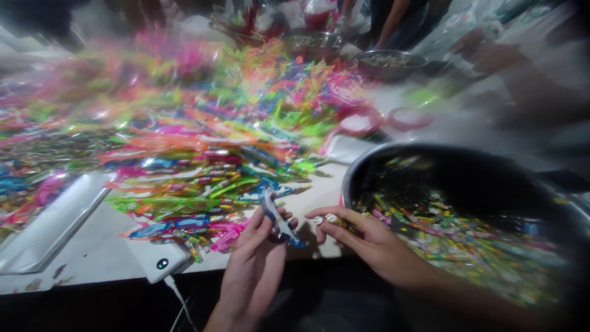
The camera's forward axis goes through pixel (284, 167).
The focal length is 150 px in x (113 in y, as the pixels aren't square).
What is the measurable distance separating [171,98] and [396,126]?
930 millimetres

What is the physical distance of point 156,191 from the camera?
286mm

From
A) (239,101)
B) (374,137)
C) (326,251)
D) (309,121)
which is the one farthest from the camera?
(239,101)

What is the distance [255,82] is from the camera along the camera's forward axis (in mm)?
786

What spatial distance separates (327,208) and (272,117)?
482 mm

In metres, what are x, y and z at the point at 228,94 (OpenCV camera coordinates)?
(-0.236, -0.403, 0.609)

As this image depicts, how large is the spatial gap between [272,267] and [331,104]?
602 millimetres

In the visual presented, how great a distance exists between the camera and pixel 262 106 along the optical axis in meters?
0.58

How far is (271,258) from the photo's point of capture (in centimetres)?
19.4

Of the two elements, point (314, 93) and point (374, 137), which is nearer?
point (374, 137)

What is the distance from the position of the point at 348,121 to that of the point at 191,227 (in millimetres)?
583

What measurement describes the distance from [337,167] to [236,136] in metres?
0.30

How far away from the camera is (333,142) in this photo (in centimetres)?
45.3

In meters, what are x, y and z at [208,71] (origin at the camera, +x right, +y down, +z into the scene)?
(-0.382, -0.633, 0.729)

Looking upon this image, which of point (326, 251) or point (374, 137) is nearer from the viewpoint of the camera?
point (326, 251)

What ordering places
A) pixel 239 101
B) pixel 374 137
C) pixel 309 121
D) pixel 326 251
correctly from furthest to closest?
pixel 239 101, pixel 309 121, pixel 374 137, pixel 326 251

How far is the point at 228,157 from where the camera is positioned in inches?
13.61

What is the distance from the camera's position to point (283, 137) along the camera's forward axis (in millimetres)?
465

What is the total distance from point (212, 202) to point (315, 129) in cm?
42.4

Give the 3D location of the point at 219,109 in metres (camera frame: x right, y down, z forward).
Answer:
(-0.261, -0.306, 0.585)

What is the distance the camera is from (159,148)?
28.8cm

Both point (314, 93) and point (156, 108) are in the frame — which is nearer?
point (314, 93)

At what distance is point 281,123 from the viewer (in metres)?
0.55
